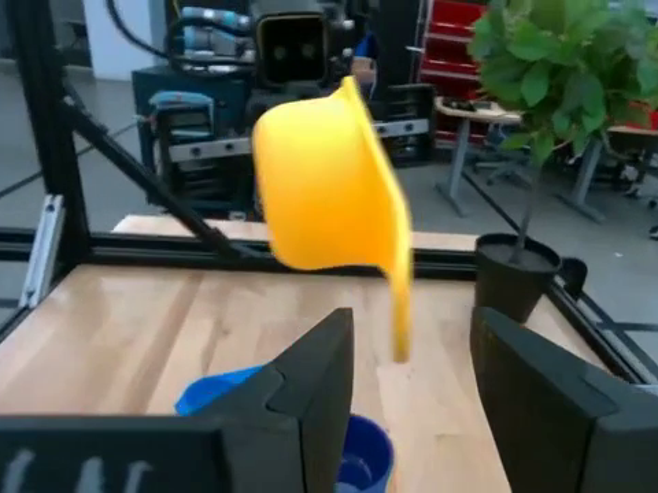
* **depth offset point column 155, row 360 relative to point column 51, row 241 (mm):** -105
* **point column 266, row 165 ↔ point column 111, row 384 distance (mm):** 394
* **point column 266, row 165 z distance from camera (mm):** 161
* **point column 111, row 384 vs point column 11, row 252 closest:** point column 111, row 384
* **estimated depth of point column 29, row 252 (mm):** 651
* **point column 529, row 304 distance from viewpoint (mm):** 570
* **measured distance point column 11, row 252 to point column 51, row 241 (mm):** 101
